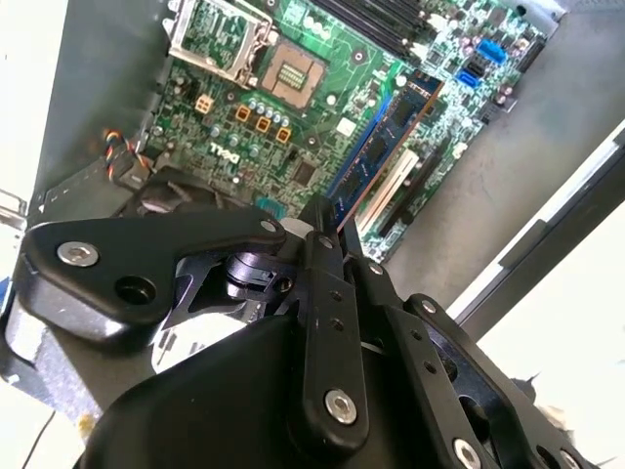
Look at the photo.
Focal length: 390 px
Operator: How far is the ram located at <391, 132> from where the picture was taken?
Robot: 14 cm.
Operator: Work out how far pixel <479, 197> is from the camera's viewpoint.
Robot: 29 cm.
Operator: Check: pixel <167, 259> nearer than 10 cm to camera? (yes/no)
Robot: Yes.
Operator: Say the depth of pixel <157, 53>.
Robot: 28 cm.
